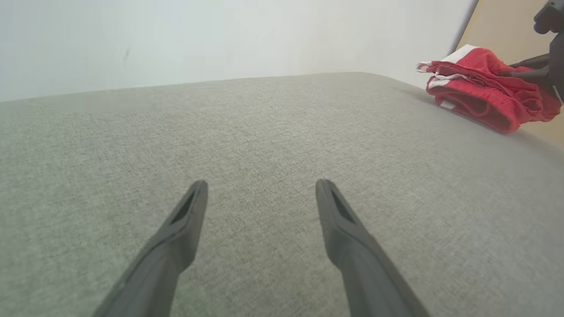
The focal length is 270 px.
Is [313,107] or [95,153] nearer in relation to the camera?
[95,153]

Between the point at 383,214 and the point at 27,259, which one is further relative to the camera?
the point at 383,214

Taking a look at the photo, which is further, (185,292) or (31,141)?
(31,141)

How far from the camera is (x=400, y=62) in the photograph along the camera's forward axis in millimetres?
959

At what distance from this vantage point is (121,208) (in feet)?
0.368

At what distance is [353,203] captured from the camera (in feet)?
0.510

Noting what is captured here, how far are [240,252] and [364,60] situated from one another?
2.735 ft

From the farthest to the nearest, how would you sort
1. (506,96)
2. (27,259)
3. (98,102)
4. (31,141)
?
1. (506,96)
2. (98,102)
3. (31,141)
4. (27,259)

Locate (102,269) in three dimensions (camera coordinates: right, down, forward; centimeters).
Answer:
(-6.5, 4.1, 8.7)

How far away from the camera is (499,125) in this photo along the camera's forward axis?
0.349 meters

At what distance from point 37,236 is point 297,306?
10.5 centimetres

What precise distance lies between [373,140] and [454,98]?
22.5 cm

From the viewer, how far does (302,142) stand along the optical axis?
21.0cm

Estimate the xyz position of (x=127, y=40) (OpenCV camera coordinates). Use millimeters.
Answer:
(-239, -184, 397)

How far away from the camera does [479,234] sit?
16.2 centimetres

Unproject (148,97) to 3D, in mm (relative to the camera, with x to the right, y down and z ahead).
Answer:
(-126, -58, 242)

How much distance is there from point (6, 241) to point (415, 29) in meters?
1.103

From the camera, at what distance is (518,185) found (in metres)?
0.236

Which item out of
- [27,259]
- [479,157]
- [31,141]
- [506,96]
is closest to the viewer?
[27,259]

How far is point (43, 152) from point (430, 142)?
31.0cm

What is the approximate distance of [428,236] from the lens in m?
0.148

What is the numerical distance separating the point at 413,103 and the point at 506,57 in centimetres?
92.0

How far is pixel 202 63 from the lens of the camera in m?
0.498
